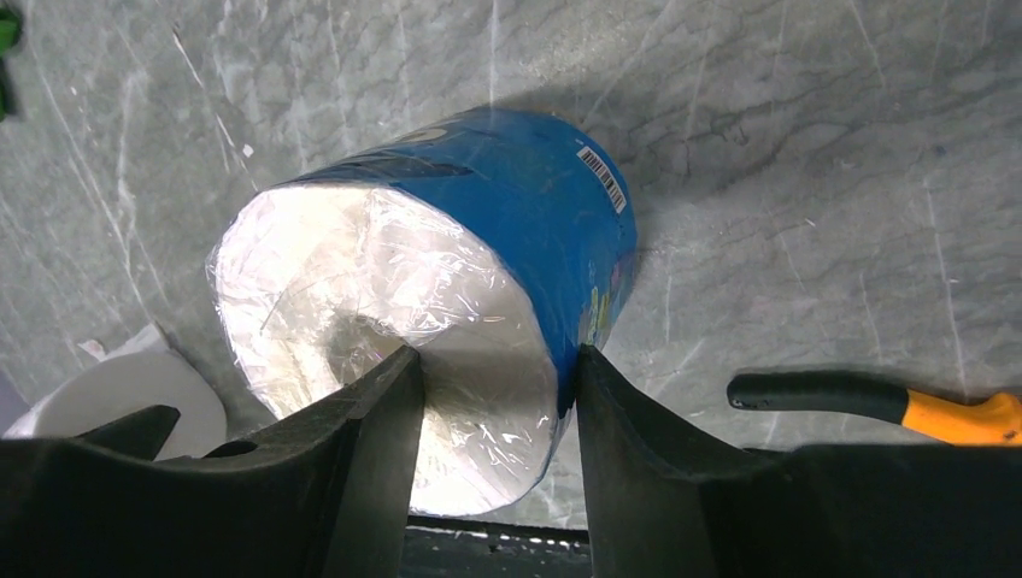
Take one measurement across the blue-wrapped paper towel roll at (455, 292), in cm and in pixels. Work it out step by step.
Real size ≈ 8.1 cm
Edges: (293, 180), (570, 371)
Size in pixels = √((570 - 293)² + (371 - 180)²) = 336 px
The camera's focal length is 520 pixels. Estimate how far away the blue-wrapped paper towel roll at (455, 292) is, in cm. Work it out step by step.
Distance = focal length × real size / size in pixels = 520 × 8.1 / 336 = 12.5 cm
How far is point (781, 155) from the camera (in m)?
0.173
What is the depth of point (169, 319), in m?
0.369
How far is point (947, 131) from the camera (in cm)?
15.3
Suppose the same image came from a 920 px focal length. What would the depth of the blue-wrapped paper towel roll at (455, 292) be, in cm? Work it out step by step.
Distance = focal length × real size / size in pixels = 920 × 8.1 / 336 = 22.2 cm
